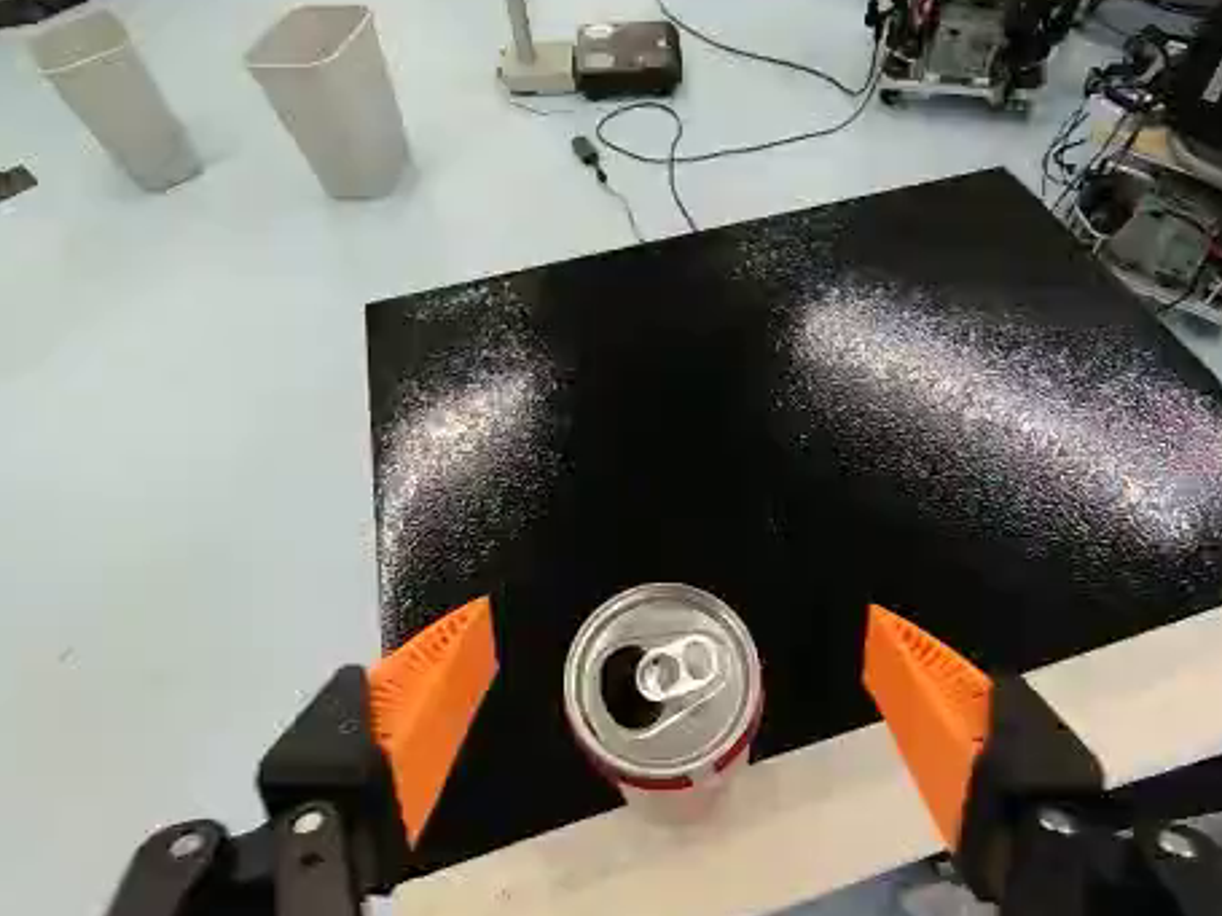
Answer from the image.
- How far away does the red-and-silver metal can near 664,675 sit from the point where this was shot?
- 7.3 inches
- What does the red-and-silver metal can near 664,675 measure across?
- 2.4 inches
